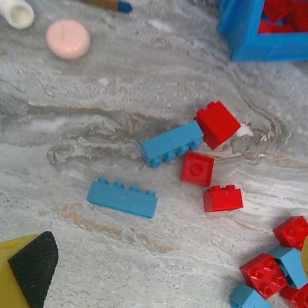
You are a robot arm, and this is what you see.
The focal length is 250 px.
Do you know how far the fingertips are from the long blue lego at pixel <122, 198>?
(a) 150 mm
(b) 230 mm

a

